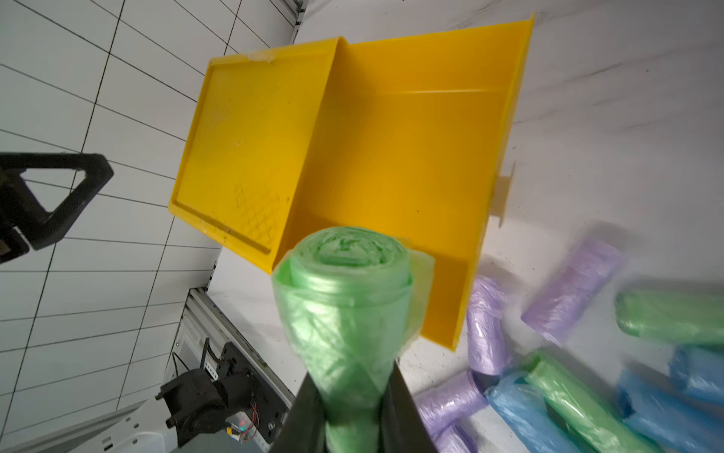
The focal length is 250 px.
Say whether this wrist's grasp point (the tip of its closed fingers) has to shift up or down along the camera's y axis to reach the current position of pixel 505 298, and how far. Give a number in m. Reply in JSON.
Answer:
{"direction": "down", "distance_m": 0.024}

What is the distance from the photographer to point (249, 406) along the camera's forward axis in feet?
1.54

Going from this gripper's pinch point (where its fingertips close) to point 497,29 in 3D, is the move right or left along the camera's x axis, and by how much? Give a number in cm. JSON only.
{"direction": "right", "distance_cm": 8.7}

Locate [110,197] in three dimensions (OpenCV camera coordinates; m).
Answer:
(-0.461, -0.051, 0.479)

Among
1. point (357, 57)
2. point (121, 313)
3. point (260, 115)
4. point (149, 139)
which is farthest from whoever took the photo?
point (121, 313)

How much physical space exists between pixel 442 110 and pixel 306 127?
0.12 meters

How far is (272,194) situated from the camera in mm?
224

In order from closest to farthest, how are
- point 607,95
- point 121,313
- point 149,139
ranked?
point 607,95 < point 149,139 < point 121,313

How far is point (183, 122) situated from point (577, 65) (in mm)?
672

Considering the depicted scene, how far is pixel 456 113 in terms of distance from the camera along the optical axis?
0.22 meters

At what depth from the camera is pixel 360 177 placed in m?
0.26

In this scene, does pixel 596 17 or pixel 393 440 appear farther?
pixel 596 17

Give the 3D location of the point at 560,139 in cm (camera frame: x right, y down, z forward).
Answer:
(24.8, -9.7, 30.3)

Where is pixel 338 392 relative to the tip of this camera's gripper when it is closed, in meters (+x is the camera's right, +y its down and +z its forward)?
(-0.005, -0.011, -0.030)

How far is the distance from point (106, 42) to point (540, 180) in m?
0.68

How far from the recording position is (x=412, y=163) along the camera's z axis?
23.0 centimetres

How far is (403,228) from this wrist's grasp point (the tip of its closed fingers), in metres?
0.15

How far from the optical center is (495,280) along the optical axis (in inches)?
12.37

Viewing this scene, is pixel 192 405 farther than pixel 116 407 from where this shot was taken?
No

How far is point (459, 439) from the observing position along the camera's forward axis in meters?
0.29

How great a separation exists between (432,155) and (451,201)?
0.139 feet

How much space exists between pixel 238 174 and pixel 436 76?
201 mm

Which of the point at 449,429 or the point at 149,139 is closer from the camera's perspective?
the point at 449,429

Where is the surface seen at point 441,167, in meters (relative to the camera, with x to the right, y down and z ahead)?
(0.075, -0.048, 0.218)

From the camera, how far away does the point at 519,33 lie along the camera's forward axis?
151 mm

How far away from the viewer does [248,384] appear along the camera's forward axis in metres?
0.47

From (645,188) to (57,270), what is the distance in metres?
0.86
